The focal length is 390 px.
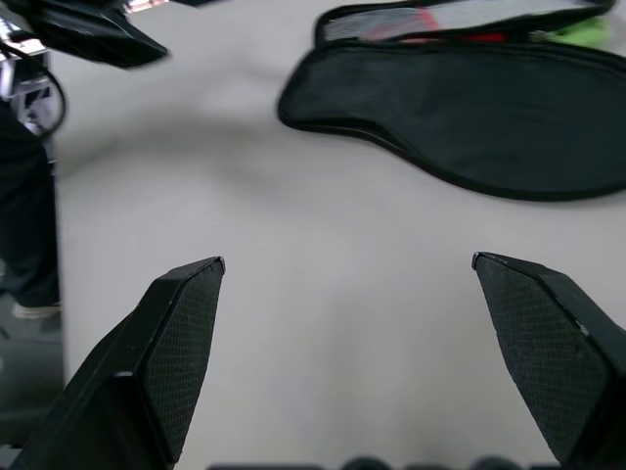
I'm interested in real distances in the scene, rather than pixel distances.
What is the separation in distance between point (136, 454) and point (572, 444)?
74 millimetres

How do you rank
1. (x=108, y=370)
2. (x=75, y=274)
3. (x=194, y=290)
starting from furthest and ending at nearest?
(x=75, y=274) → (x=194, y=290) → (x=108, y=370)

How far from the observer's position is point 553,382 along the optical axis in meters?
0.071

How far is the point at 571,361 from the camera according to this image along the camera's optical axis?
0.216 ft

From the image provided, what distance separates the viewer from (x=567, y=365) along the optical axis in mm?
67

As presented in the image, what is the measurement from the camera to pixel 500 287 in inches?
3.61

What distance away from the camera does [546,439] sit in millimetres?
73

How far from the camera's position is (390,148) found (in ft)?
0.901

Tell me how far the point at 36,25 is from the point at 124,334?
232 mm

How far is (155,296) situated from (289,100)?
274 mm

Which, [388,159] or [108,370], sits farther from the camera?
[388,159]

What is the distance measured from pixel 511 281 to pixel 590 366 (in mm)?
27

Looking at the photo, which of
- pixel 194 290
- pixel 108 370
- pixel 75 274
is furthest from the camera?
pixel 75 274

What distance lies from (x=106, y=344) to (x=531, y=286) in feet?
0.266

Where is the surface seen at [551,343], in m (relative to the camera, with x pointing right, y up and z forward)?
(0.045, -0.020, 0.071)

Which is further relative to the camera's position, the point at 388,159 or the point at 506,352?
the point at 388,159

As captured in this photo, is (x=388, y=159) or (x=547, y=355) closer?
(x=547, y=355)

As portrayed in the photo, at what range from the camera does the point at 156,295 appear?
7.5 centimetres

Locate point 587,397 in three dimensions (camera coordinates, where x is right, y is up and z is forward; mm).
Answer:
(46, -26, 62)

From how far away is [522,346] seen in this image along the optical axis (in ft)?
0.266

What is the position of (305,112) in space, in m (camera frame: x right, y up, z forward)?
(-0.002, 0.097, 0.305)

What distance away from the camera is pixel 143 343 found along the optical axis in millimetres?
63
